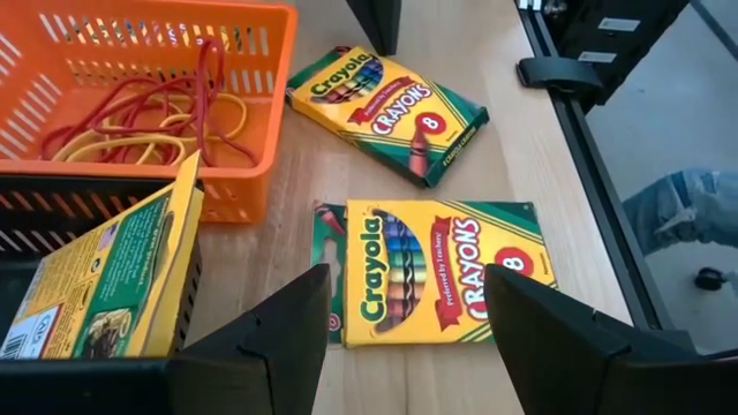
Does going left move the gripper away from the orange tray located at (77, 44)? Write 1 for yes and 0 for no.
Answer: 0
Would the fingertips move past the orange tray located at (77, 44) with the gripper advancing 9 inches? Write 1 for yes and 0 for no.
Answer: 1
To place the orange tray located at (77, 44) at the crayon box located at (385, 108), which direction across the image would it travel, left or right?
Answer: right
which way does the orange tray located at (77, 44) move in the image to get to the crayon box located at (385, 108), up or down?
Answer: down
